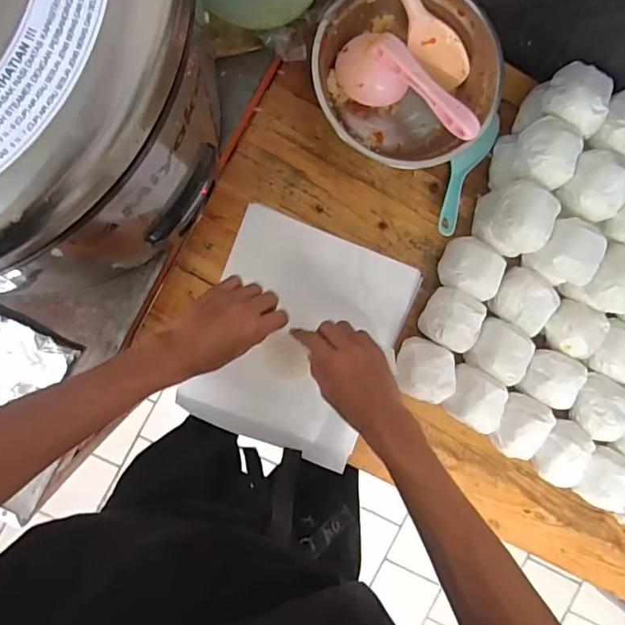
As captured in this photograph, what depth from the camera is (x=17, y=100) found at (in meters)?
0.229

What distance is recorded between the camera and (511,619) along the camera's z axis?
1.292 ft

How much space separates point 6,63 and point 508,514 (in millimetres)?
761

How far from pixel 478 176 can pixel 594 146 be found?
0.467ft

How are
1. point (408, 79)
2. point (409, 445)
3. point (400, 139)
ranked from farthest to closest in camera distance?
point (400, 139) > point (408, 79) > point (409, 445)

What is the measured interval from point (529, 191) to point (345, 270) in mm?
241

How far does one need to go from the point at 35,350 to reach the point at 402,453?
42.5cm

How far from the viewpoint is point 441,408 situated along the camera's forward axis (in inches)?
27.73

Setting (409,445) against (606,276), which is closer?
(409,445)

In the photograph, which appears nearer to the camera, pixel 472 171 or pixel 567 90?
pixel 567 90

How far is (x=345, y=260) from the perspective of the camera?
0.649m

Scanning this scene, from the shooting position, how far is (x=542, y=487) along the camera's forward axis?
2.373 ft

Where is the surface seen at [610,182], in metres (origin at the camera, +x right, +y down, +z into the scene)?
(0.358, -0.157, 0.592)

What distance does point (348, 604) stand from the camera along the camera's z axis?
437mm

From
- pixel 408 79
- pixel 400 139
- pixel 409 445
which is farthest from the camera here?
pixel 400 139

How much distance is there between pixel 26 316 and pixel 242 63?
0.390 meters

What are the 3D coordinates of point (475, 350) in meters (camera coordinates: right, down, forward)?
(0.217, 0.050, 0.666)

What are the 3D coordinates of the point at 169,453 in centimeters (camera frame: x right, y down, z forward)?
(-18.4, 18.1, 63.9)

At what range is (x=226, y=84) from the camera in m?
0.579

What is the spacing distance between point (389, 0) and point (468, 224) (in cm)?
30.6

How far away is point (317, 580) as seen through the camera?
43.9 centimetres

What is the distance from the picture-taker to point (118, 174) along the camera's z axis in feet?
0.887

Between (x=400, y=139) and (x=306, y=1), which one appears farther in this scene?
(x=400, y=139)
